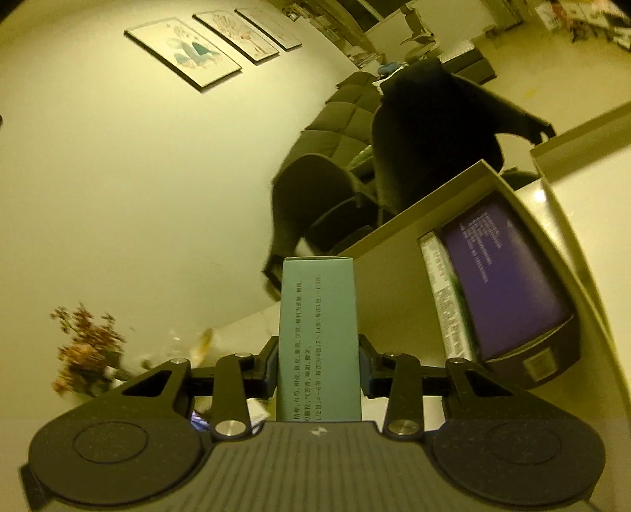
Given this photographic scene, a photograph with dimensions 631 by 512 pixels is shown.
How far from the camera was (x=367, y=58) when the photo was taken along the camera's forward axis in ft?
10.74

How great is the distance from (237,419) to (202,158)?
1.36 meters

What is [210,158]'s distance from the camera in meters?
1.23

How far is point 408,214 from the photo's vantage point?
0.881ft

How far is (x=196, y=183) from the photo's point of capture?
3.714 ft

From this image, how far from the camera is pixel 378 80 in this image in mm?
2552

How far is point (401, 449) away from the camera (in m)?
0.05

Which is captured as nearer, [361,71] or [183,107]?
[183,107]

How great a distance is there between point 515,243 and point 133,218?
1084 mm

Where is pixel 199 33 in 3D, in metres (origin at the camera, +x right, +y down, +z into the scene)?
(-0.823, -1.660, 1.404)

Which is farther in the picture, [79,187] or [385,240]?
[79,187]

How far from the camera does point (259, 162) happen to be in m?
1.44

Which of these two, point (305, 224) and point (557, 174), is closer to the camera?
point (557, 174)

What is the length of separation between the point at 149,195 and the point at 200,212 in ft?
0.76

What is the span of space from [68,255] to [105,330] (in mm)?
312

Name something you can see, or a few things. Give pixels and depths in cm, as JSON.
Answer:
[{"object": "tall teal box", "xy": [318, 334], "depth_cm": 11.5}, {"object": "purple box", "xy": [505, 275], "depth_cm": 17.9}]

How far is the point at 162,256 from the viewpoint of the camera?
93.5 centimetres

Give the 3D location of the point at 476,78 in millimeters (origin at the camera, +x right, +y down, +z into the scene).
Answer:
(1549, -1898, 2108)
